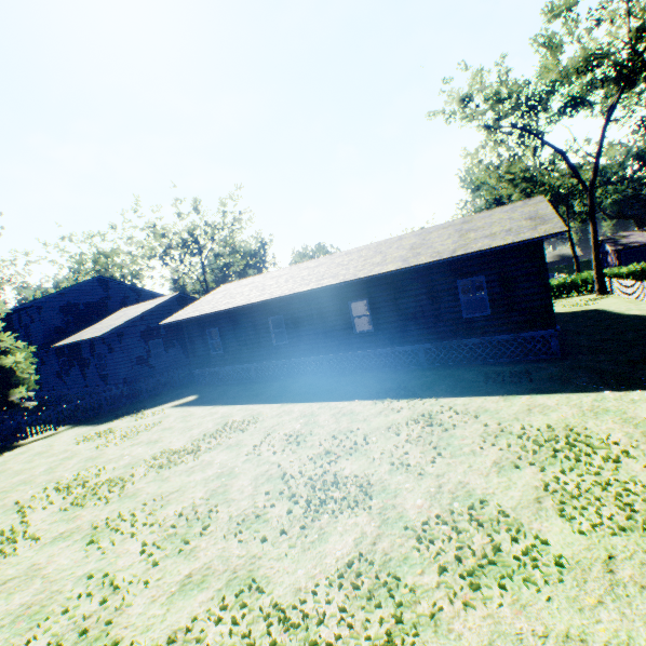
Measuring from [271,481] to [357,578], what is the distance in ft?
11.5

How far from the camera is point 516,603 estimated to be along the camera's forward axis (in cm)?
377

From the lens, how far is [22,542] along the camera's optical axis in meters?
7.02

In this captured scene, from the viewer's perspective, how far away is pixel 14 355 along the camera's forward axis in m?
18.8

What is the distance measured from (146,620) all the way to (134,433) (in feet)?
35.8

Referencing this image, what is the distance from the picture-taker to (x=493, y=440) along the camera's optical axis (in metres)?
7.58

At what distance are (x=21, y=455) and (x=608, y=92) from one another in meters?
41.4

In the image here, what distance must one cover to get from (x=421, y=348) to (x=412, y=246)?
493cm

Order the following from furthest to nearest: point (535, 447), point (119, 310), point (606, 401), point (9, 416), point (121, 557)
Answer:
point (119, 310)
point (9, 416)
point (606, 401)
point (535, 447)
point (121, 557)

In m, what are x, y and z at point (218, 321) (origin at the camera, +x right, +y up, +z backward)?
(-6.41, 0.09, -21.12)

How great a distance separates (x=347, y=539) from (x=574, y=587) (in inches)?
112

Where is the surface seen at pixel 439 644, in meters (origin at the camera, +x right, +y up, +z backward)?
(1.18, -3.27, -3.48)

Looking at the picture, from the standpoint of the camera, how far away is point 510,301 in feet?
44.4

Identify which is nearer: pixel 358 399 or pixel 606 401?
pixel 606 401

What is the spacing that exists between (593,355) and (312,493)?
11545 mm

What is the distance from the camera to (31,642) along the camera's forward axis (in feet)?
14.6

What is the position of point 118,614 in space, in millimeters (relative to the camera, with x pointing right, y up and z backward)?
(-2811, -3996, -4653)

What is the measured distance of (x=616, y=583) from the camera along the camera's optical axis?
3781 mm

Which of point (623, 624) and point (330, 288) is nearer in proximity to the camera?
point (623, 624)

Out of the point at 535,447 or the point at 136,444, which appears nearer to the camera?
the point at 535,447

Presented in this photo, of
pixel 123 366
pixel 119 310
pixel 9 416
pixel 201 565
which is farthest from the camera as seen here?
pixel 119 310

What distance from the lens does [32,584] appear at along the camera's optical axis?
18.4 feet

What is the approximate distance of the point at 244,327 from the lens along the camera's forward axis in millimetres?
20189
